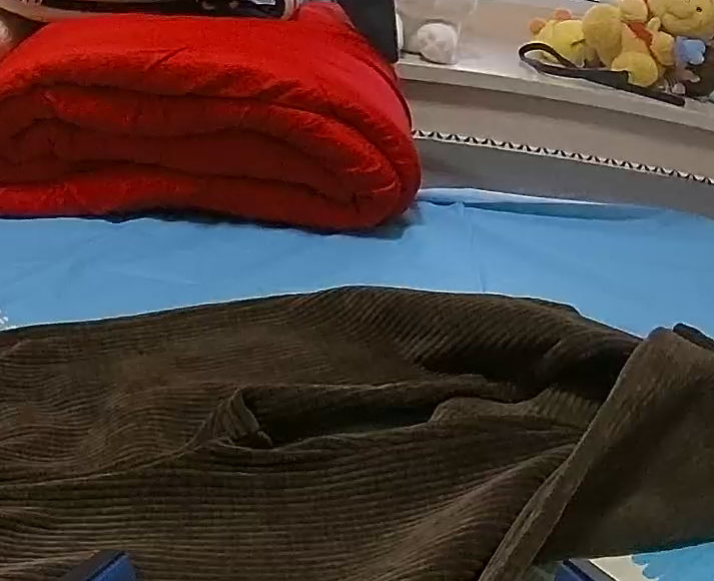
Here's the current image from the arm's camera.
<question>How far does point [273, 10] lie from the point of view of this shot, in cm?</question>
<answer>96.9 cm</answer>
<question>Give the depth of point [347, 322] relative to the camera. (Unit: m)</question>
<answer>0.680 m</answer>
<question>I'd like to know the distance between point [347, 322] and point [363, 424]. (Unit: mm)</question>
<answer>156 mm</answer>
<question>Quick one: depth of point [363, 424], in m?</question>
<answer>0.540 m</answer>
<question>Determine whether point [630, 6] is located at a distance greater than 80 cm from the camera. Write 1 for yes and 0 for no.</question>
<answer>1</answer>
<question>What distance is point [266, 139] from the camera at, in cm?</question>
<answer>90.3 cm</answer>
